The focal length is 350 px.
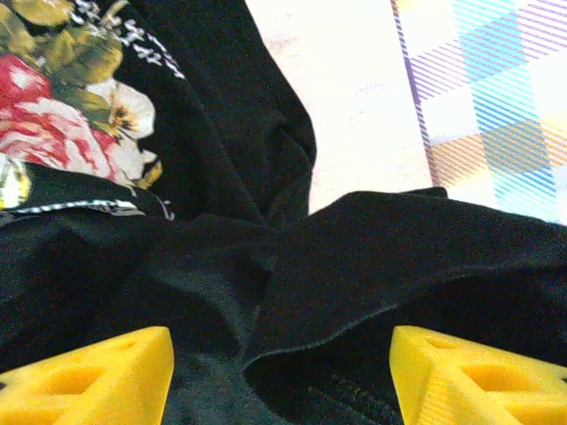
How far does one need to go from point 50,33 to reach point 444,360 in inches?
9.27

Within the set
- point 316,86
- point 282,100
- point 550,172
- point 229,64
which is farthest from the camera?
point 550,172

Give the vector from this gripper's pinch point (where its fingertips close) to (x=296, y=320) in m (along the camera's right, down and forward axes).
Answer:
(0.004, -0.004, 0.009)

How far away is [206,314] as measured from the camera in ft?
0.493

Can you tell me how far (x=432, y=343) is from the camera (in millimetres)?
80

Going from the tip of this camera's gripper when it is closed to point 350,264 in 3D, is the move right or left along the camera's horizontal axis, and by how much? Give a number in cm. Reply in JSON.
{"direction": "right", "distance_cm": 2.3}

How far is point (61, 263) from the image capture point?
0.160 m

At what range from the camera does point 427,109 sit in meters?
0.671

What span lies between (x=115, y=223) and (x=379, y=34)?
0.534 meters

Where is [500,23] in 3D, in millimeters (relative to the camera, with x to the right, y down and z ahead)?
(368, -316, 572)

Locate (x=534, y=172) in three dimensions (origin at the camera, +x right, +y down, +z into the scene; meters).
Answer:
(0.435, -0.070, 0.584)

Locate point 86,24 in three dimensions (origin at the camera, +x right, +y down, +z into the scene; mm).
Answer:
(-110, -108, 197)

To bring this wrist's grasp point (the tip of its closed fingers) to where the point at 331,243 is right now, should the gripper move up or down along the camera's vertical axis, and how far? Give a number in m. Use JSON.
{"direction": "up", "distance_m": 0.024}

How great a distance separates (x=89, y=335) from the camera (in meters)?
0.167

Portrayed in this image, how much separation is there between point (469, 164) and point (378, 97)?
26.4cm

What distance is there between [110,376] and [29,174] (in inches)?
3.85

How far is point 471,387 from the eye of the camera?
61 mm

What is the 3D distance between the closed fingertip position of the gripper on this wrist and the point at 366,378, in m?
0.034

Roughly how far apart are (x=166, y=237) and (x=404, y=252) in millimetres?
115

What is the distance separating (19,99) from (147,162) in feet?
0.227

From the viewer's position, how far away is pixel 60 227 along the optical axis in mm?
156

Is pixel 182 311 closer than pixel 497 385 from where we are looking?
No

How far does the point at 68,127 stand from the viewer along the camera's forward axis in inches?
7.55

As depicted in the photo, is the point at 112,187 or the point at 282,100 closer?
the point at 112,187

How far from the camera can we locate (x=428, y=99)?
66.8cm

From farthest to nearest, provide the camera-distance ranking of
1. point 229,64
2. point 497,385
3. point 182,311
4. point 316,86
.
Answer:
point 316,86 → point 229,64 → point 182,311 → point 497,385
